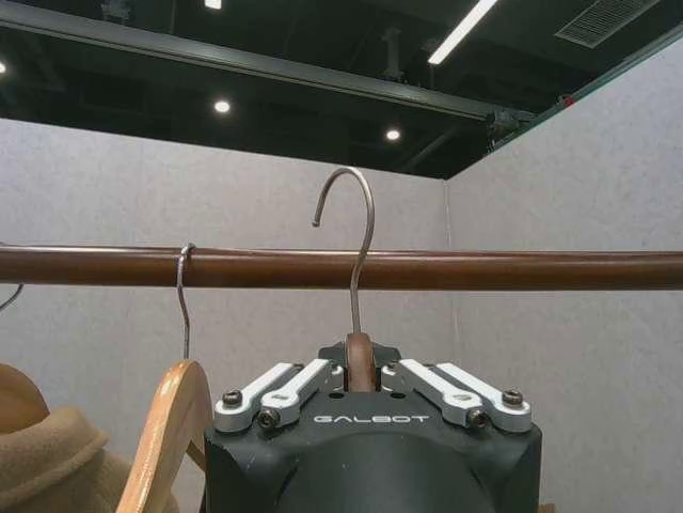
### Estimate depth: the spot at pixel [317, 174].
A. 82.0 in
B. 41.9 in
A.

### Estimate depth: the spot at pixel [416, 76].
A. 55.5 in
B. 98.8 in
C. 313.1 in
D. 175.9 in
D.

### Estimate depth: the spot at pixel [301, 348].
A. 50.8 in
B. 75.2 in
B.

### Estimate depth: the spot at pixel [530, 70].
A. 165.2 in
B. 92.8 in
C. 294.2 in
A.

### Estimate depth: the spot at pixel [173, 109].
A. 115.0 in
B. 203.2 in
B.

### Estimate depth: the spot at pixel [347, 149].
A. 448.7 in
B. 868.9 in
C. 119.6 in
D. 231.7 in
D.

